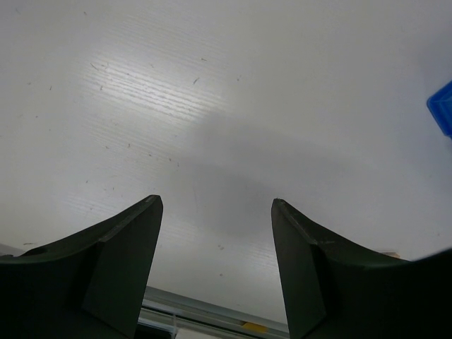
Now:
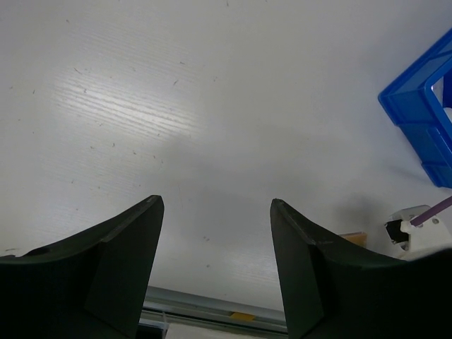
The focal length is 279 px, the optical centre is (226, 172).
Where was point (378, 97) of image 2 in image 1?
[428, 102]
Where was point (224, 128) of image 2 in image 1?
[246, 132]
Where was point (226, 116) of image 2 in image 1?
[249, 118]
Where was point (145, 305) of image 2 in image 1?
[156, 306]
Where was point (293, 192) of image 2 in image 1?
[318, 204]
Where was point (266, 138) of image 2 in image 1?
[292, 144]
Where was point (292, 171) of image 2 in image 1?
[319, 181]
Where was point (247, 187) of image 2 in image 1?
[267, 196]
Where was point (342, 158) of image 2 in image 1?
[378, 170]
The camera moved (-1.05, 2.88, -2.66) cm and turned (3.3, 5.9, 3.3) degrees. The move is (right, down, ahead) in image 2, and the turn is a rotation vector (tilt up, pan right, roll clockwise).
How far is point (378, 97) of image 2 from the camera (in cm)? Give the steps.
Match in image 1: (428, 102)
Lens distortion: small
Corrected for the turn = (428, 102) rotated by (-3.3, -5.9, -3.3) degrees = (381, 113)
Shift in y = 113 − 97 = 16 px
Pixels from centre = 113 − 172 = -59 px
Depth = (focal length × move down − pixels from centre × move ahead) ÷ shift = (279 × 2.88 − (-59) × (-2.66)) ÷ 16 = (803.52 − 156.94) ÷ 16 = 646.58 ÷ 16 = 40.4 cm
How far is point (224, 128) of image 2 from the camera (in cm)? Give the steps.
Match in image 1: (246, 132)
Lens distortion: small
Corrected for the turn = (246, 132) rotated by (-3.3, -5.9, -3.3) degrees = (215, 148)
Shift in y = 148 − 128 = 20 px
Pixels from centre = 148 − 172 = -24 px
Depth = (focal length × move down − pixels from centre × move ahead) ÷ shift = (279 × 2.88 − (-24) × (-2.66)) ÷ 20 = (803.52 − 63.84) ÷ 20 = 739.68 ÷ 20 = 37.0 cm
